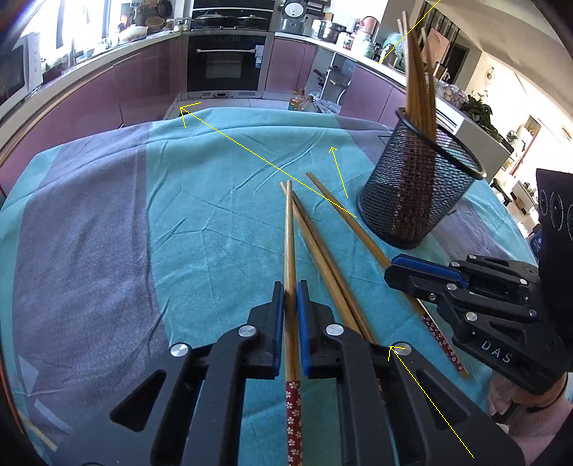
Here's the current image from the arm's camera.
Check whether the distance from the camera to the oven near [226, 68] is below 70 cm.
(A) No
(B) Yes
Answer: (A)
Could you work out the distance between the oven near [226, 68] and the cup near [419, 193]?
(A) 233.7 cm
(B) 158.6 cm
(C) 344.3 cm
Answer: (A)
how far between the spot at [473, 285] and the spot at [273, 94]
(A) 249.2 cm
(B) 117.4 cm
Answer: (A)
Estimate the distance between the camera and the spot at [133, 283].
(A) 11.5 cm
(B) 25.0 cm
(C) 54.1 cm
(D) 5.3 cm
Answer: (A)
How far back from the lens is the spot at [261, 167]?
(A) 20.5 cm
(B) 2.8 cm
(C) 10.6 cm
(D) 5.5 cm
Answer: (A)
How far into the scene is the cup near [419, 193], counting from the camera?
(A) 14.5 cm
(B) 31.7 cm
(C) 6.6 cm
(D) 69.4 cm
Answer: (A)
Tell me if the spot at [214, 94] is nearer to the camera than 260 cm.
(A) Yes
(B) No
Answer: (A)
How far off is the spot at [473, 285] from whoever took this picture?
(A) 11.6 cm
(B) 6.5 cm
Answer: (A)
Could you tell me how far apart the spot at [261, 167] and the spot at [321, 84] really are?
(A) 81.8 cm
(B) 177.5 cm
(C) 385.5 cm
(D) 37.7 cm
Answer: (B)
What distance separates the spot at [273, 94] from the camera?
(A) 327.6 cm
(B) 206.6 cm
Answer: (B)
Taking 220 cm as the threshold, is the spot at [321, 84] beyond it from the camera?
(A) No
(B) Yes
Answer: (A)
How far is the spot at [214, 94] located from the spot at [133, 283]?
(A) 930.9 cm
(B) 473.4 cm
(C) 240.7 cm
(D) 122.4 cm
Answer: (C)
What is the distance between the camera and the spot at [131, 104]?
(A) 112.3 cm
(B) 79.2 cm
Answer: (B)
